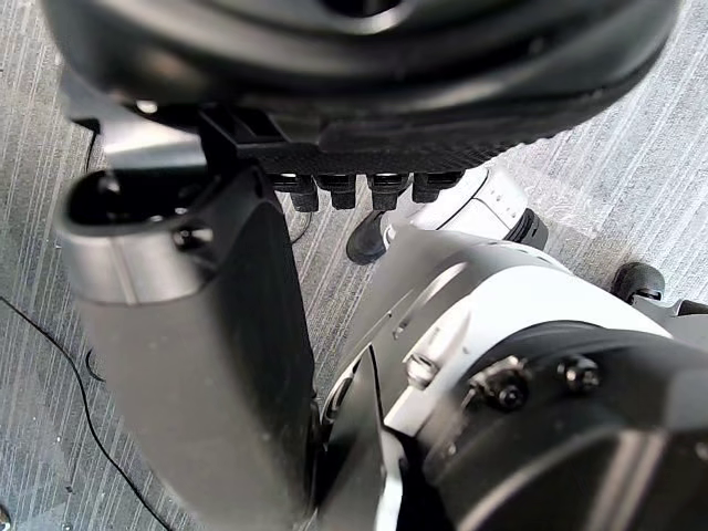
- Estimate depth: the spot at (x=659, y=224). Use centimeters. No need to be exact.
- The depth is 53 cm.
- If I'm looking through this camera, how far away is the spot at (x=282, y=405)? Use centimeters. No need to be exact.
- Close to 6 cm.
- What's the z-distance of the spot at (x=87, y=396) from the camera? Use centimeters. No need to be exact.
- Roughly 77 cm.
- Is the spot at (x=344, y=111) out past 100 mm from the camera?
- no
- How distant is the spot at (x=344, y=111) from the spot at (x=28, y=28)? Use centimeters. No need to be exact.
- About 98 cm.
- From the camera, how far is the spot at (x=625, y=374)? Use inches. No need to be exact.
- It's roughly 3 in from the lens.
